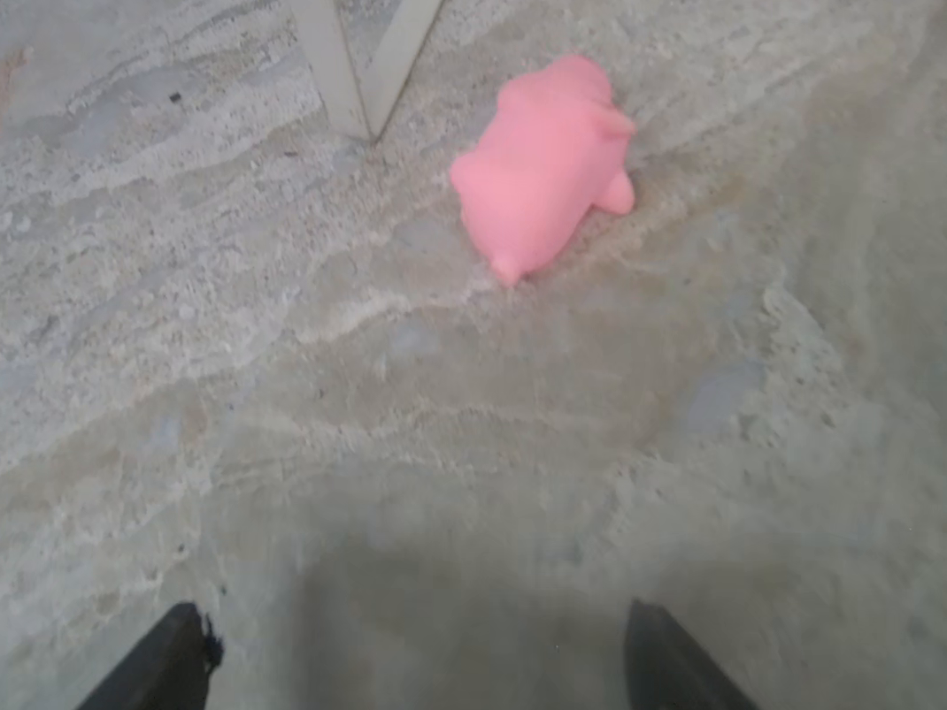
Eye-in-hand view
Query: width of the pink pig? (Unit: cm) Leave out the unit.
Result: 4.0
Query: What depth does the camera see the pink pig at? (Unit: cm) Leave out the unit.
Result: 12.4
